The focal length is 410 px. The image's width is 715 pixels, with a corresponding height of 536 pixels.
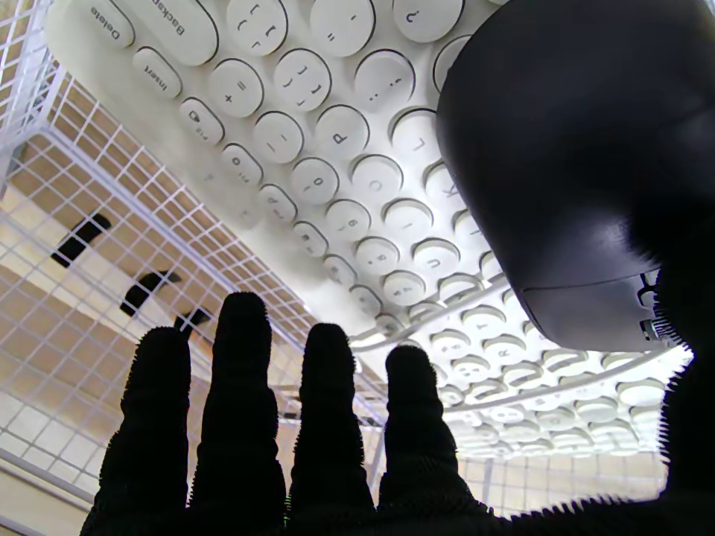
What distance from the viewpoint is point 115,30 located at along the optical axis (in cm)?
12.1

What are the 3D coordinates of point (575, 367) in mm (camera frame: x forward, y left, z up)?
(174, -90, -41)

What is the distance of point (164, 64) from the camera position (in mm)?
125

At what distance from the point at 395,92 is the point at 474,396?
15.1 cm

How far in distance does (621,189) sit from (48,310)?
40.7 centimetres

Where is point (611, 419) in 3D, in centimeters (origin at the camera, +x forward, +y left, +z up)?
(19.3, -11.6, -7.0)

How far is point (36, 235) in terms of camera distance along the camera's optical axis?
0.326 meters

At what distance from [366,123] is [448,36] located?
0.106 feet

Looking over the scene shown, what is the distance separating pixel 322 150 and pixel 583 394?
0.509 feet

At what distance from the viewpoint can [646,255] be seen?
0.301ft

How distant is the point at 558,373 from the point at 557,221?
10.9 cm

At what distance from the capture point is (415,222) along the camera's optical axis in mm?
144

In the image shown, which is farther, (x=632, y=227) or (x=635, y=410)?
(x=635, y=410)

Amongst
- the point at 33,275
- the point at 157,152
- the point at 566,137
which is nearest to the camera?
the point at 566,137

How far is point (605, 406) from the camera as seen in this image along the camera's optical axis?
188 mm

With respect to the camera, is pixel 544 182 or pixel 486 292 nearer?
pixel 544 182

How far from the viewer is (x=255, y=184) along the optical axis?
5.87 inches

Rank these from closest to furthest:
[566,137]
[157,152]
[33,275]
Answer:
[566,137] < [157,152] < [33,275]

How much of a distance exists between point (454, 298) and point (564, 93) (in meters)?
0.093

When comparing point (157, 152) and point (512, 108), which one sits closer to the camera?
point (512, 108)

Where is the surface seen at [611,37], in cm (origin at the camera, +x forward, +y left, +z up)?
(8.0, -4.8, 4.4)

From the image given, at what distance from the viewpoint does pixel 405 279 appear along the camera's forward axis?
0.163 meters

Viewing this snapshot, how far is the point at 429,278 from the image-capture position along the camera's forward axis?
16.2 centimetres
